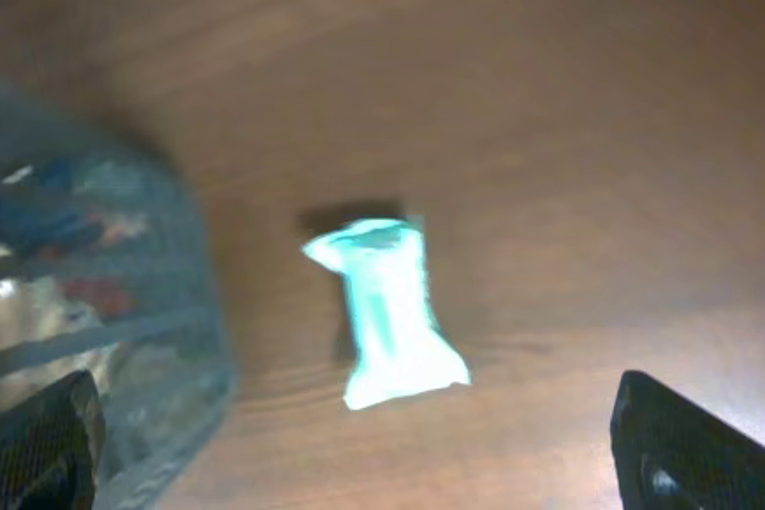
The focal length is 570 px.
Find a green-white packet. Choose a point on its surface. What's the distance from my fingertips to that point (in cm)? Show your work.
Where the fingertips would meet: pixel (359, 402), depth: about 9.5 cm
Green-white packet: pixel (410, 363), depth: about 38.2 cm
Ahead = object depth - fingertip depth = 38.2 - 9.5 = 28.7 cm
Right of the fingertips: about 3.4 cm
Down from the fingertips: about 7.9 cm
Straight-line distance = sqrt(ahead^2 + right^2 + down^2) = sqrt(28.7^2 + 3.4^2 + 7.9^2) = 30.0 cm
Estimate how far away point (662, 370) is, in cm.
38.0
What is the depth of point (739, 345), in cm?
37.1
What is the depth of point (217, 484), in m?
0.441
